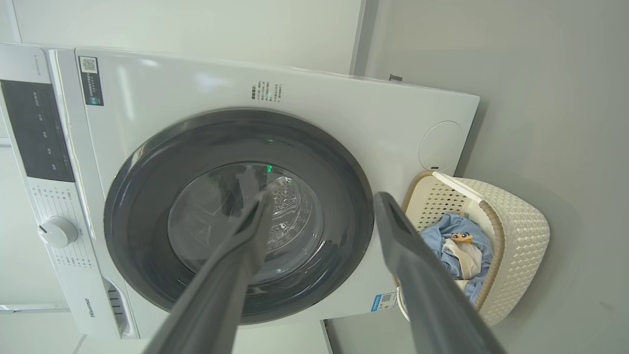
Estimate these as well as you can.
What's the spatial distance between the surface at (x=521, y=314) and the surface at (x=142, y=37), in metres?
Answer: approximately 1.226 m
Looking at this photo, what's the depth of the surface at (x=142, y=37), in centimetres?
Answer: approximately 83.8 cm
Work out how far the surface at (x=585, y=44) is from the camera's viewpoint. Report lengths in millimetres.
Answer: approximately 359 mm
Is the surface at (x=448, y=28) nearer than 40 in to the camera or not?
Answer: yes
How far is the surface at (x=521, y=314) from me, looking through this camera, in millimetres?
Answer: approximately 424 mm
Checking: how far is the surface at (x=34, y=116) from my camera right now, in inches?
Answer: approximately 13.7 in
